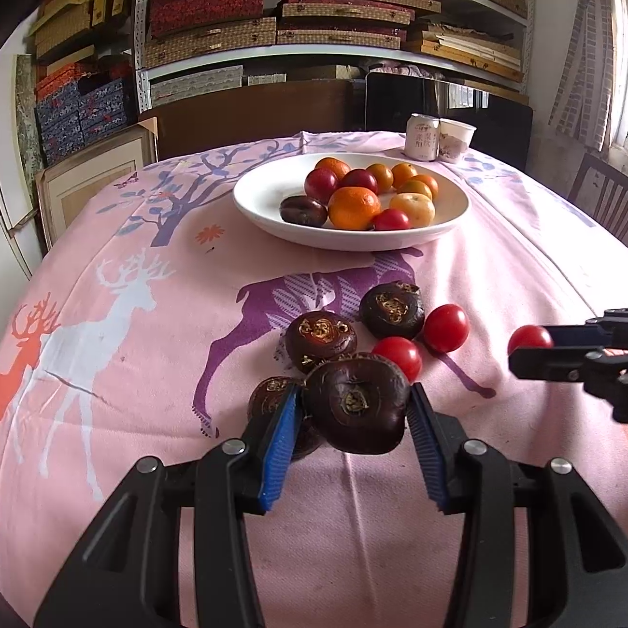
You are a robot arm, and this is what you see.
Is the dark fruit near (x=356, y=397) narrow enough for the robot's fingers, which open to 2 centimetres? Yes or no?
No
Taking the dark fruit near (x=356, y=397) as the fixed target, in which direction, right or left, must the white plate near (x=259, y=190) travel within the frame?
Right
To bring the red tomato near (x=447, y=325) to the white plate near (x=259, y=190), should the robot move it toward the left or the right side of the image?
Left
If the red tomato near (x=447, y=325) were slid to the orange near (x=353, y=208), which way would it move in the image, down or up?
Up
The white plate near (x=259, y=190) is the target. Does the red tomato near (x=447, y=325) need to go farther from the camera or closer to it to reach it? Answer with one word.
Farther
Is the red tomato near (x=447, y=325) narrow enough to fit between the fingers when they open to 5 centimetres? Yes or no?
Yes
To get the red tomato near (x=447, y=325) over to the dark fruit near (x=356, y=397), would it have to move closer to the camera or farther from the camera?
Closer
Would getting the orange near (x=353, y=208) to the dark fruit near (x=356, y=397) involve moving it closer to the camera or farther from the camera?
Closer
